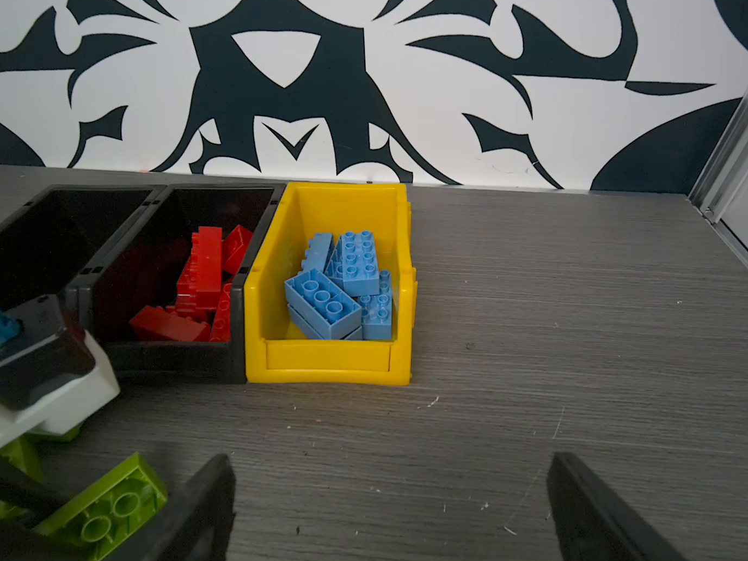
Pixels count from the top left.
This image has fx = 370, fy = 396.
1. Is 40 centimeters forward too short, in the sense that the gripper's fingertips would stop short of the black bin seen at (136, 280)?
No.
2. To bring the blue brick seen at (321, 303) to the black bin seen at (136, 280), should the robot move it toward the left or the right side of the image?
Left.
3. gripper close to the yellow bin seen at (317, 207): should it move right or left to back off?
Right.
4. Would advancing the gripper 60 centimeters along its pointing direction leave the fingertips short of the point level with the yellow bin seen at (317, 207)?
No.
5. Should the red lego seen at (234, 246) go left or right, in this view, to end up in line with the gripper?
Right.
